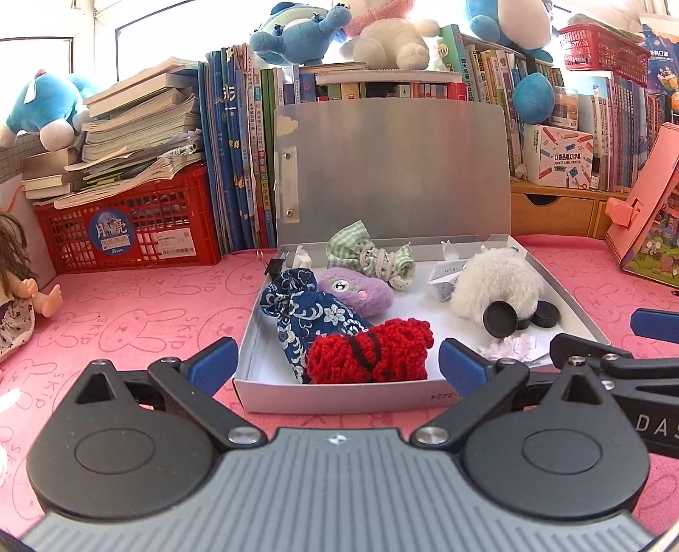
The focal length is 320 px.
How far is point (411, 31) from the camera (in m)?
0.375
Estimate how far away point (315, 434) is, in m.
0.060
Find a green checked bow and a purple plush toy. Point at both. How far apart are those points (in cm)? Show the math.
Green checked bow: pixel (352, 250), depth: about 33.7 cm
Purple plush toy: pixel (368, 296), depth: about 28.2 cm
Offset across the image: about 4.6 cm
Depth offset = 33.7 - 28.2 = 5.5 cm
Total distance = sqrt(offset across the image^2 + depth offset^2) = sqrt(4.6^2 + 5.5^2) = 7.2 cm
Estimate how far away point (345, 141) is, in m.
0.387
